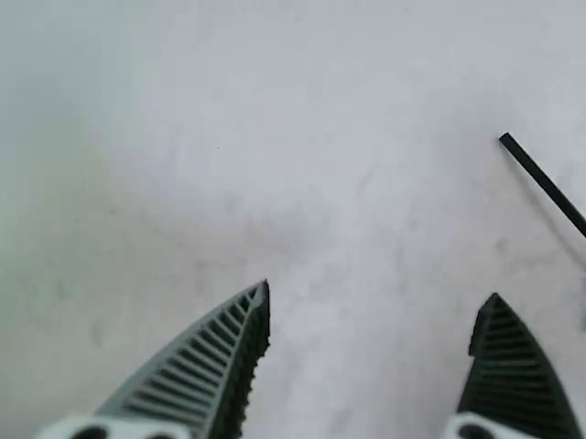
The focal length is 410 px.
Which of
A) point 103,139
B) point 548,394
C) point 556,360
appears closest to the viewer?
point 548,394

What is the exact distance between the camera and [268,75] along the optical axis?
21.2 cm

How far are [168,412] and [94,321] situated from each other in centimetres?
12.0

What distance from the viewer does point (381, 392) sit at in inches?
6.94

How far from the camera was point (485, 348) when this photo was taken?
101 millimetres

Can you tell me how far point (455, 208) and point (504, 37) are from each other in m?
0.099

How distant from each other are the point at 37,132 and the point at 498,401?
0.720 ft

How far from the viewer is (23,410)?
17.3 centimetres

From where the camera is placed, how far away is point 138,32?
217 mm

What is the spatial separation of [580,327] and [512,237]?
4.8 cm

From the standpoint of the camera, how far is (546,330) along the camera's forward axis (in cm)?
18.3

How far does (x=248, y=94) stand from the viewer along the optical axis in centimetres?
20.9

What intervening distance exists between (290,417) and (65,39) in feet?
0.708

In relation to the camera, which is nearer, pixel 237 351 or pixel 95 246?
pixel 237 351

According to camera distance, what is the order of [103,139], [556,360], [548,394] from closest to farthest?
[548,394] → [556,360] → [103,139]

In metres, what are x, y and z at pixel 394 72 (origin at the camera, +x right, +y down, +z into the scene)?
(0.052, -0.075, 0.213)

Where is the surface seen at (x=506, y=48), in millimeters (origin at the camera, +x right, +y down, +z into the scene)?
(112, -89, 217)

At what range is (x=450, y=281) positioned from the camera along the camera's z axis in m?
0.188

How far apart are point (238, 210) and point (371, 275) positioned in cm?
6.8

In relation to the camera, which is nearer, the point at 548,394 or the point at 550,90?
the point at 548,394

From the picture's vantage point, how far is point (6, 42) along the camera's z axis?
215 mm

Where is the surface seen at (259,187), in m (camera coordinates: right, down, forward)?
(-0.016, -0.015, 0.197)
